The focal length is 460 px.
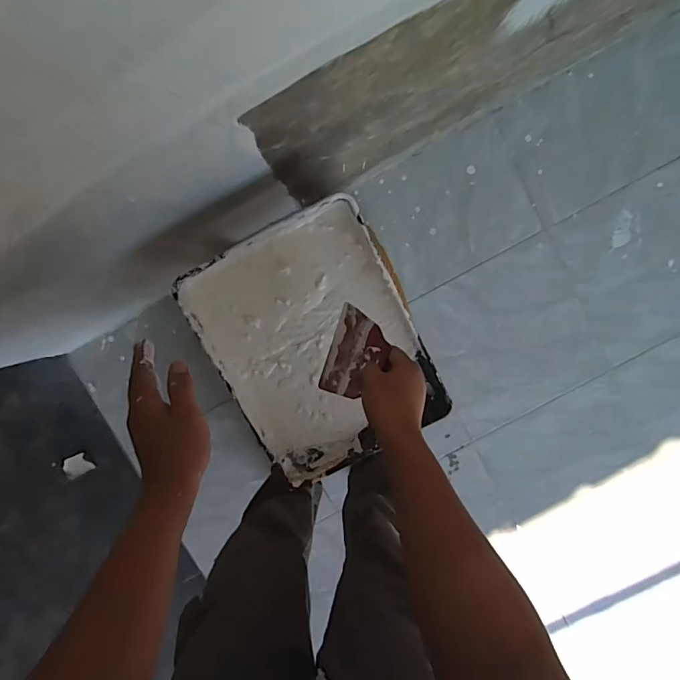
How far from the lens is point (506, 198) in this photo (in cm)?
112.7

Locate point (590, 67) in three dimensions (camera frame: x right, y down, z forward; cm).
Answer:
(56.6, -61.6, 104.7)

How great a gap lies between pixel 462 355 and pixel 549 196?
17.17 inches

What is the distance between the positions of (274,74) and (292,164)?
287 millimetres

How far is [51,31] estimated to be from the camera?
0.22 meters

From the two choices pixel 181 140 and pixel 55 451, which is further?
pixel 55 451

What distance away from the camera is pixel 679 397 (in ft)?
3.85

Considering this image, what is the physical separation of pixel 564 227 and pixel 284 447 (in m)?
0.87

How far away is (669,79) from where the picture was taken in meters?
1.06

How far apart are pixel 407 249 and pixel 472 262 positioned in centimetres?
16.4

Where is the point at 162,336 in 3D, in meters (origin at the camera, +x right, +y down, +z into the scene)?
(-0.435, -0.007, 1.139)

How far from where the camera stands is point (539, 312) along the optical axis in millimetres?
1117

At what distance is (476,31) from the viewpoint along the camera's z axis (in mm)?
532

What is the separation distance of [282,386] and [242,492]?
0.63 metres

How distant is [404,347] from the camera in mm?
692

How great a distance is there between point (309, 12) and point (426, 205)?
829 mm

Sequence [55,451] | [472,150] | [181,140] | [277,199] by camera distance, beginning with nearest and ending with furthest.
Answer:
[181,140], [277,199], [472,150], [55,451]

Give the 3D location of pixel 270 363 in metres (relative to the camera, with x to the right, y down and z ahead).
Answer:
(-0.105, 0.036, 0.699)

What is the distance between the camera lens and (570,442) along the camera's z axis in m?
1.18

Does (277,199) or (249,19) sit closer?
(249,19)

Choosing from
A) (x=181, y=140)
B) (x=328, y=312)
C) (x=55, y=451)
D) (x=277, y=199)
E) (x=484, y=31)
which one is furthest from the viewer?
(x=55, y=451)

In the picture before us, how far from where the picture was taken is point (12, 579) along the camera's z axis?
1329mm
